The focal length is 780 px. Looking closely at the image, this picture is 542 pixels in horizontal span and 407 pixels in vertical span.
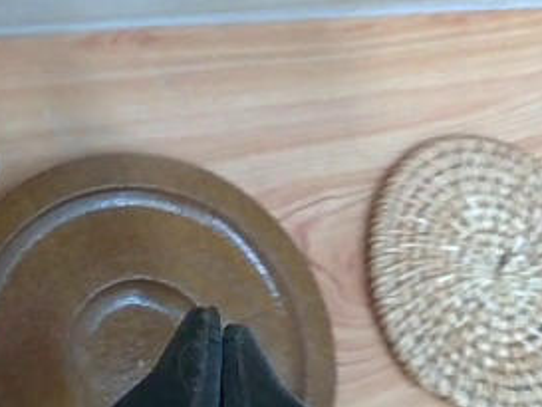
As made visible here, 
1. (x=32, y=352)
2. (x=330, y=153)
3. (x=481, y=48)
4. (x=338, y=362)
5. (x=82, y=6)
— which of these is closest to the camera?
(x=32, y=352)

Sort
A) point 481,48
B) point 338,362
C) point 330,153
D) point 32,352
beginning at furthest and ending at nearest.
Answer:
point 481,48 > point 330,153 > point 338,362 > point 32,352

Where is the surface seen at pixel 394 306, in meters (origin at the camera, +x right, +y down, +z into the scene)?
(0.038, 0.032, 0.240)

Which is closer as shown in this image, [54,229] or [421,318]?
[54,229]

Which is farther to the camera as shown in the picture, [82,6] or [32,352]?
[82,6]

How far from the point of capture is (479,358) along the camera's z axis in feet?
0.816

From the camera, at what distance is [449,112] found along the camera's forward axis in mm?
281

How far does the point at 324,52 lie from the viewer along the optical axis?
0.262 meters

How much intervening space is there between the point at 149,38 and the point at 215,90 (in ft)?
0.082

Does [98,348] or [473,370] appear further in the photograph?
[473,370]

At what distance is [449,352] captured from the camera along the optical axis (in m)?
0.244

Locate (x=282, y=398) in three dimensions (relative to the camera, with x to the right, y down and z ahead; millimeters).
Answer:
(2, 26, 101)

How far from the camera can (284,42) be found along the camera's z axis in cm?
25.6

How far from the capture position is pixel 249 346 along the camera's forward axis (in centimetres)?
12.5

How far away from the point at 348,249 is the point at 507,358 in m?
0.064

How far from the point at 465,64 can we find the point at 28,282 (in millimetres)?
181

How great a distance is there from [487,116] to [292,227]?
9.6 centimetres

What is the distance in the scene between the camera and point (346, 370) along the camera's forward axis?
0.233 meters

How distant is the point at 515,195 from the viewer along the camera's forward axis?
0.902 ft

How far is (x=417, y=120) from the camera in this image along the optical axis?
0.273 metres

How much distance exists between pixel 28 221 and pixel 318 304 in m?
0.083

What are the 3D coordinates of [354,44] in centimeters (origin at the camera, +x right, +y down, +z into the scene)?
(2.8, -5.4, 26.9)

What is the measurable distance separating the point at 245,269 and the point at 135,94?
60 mm
